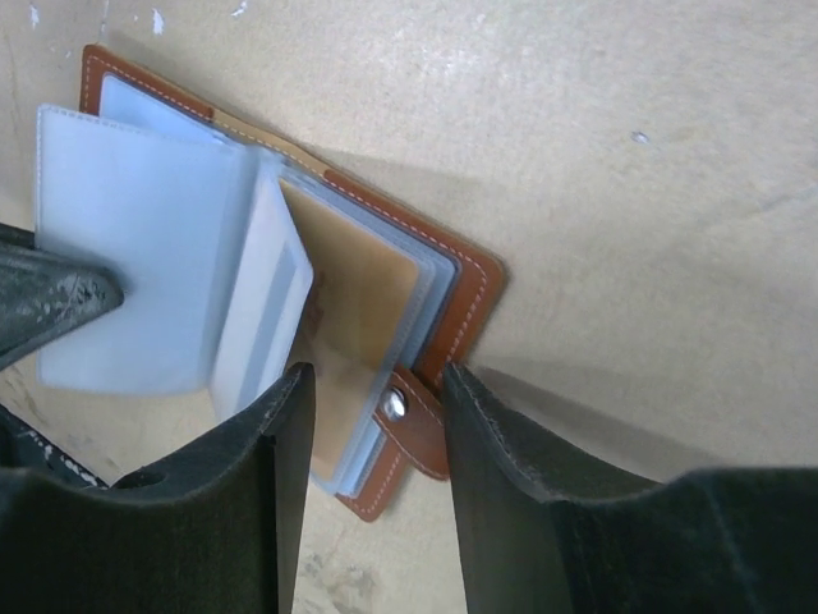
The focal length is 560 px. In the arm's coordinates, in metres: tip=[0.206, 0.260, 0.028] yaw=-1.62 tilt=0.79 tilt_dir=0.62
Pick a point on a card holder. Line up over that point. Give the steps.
Card holder: pixel (408, 434)
Going straight down, the gripper lands at: (400, 358)
Gap right in the picture ~ 0.003 m
Gap up in the picture ~ -0.023 m
Picture right, in the arm's axes = (cos(yaw), sin(yaw)) = (cos(-1.62), sin(-1.62)) = (-0.049, -0.999)
Picture up, in the arm's axes = (-sin(yaw), cos(yaw)) = (0.999, -0.049)
Move = gap right * picture right + gap up * picture up = 0.003 * (-0.049, -0.999) + (-0.023) * (0.999, -0.049) = (-0.023, -0.002) m
Target = tip + move = (0.206, 0.260) + (-0.023, -0.002) = (0.183, 0.258) m
Length of the move = sqrt((-0.023)**2 + (-0.002)**2) = 0.023 m
Already lined up (within 0.02 m)? 0.023 >= 0.02, so no
